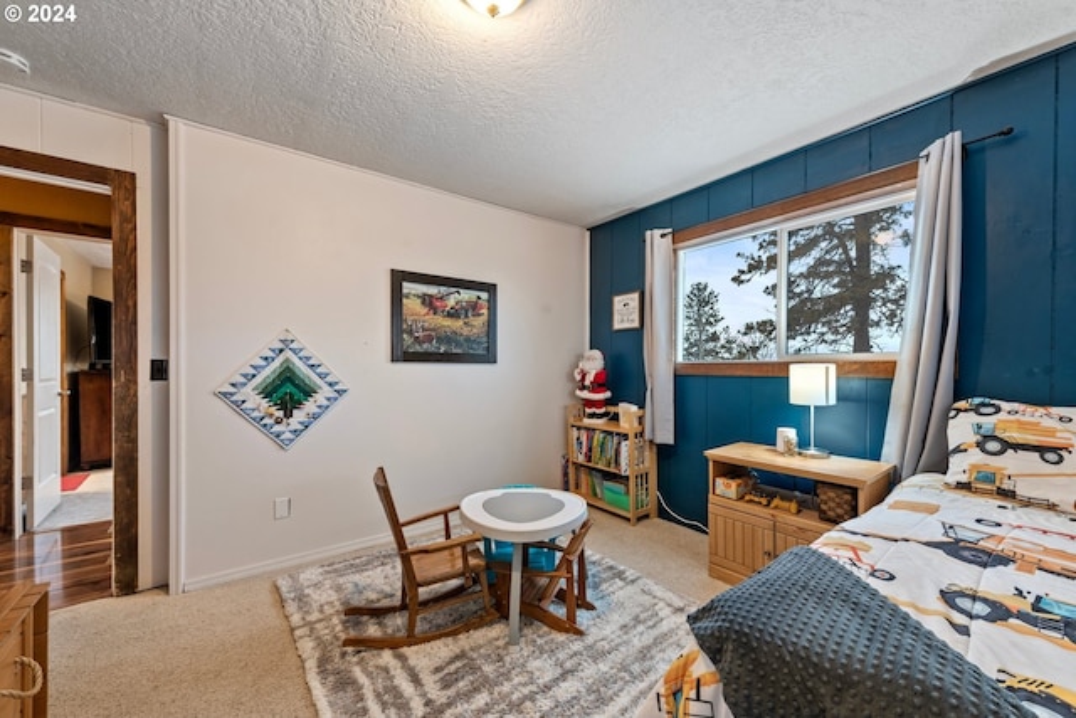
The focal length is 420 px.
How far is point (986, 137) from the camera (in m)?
1.852
